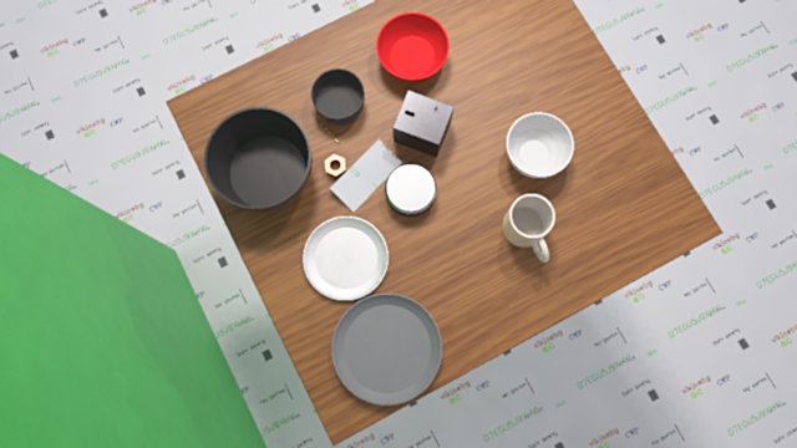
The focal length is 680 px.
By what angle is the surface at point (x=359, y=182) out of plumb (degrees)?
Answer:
70
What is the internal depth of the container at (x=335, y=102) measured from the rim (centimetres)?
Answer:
3.8
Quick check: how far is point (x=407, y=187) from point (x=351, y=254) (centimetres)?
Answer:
14.4
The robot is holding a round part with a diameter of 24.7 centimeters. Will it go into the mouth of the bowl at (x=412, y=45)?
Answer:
no
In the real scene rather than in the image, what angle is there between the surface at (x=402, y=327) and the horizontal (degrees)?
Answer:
0
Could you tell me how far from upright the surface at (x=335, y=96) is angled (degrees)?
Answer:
90
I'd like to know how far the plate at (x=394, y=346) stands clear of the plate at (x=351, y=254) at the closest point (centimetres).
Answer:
0.9
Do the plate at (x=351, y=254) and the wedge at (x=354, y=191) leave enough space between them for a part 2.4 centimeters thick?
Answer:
no
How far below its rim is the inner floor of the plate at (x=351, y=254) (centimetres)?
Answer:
0.8
